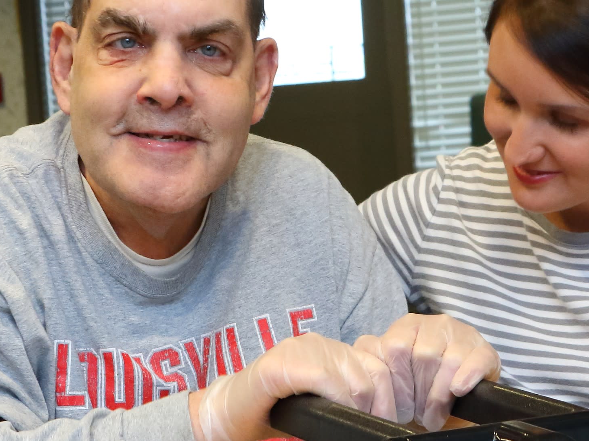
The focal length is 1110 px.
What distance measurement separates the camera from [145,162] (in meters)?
1.14

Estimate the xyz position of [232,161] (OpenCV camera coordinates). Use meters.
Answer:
(-0.07, -0.06, 1.19)

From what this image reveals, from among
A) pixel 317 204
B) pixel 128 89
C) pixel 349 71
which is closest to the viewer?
pixel 128 89

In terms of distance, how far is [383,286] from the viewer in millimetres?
1327

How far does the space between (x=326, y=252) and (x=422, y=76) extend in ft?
15.4

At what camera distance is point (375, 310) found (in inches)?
51.3

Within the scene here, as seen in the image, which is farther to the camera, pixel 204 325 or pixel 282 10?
pixel 282 10

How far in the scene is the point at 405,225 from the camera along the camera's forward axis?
1549 millimetres

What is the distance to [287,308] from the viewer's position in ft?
4.09

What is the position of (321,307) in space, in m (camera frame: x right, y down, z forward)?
(0.03, 0.10, 1.27)

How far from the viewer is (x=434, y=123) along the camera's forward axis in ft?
19.3

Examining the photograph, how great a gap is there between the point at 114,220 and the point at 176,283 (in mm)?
96

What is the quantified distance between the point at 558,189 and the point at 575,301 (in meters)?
0.14

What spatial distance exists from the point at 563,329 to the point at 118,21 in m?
0.65

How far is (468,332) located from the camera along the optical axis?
3.56 feet

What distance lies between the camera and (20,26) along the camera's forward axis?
6.28 metres

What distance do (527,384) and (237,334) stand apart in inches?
15.9

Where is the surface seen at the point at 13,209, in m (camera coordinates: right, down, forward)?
(-0.28, -0.01, 1.14)

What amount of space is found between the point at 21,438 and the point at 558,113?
2.41ft

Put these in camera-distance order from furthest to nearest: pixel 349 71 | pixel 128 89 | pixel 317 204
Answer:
pixel 349 71, pixel 317 204, pixel 128 89

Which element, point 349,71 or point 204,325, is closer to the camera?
point 204,325

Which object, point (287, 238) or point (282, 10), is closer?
point (287, 238)

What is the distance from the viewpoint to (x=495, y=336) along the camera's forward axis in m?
1.41
